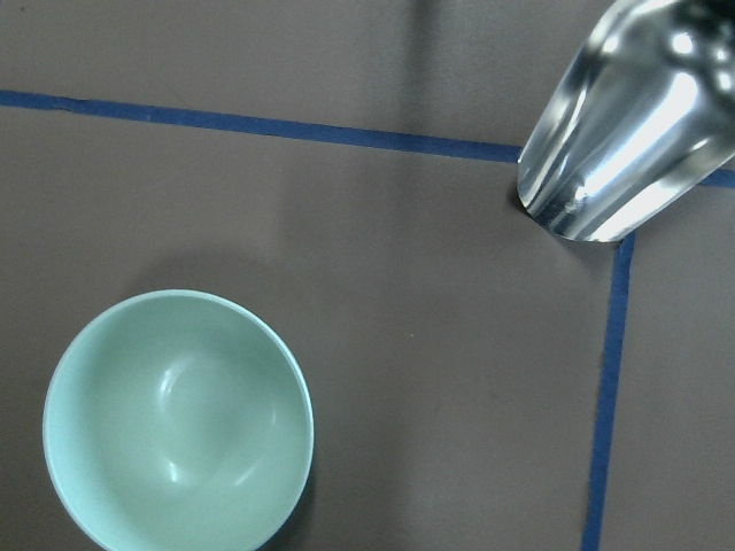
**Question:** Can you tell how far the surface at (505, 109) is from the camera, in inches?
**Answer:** 12.1 inches

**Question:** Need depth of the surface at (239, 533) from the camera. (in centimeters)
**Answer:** 28.0 centimeters

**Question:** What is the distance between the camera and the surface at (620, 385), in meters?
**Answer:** 0.300 meters

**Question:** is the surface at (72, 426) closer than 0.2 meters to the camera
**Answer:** no

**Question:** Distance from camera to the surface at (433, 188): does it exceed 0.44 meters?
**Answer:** no

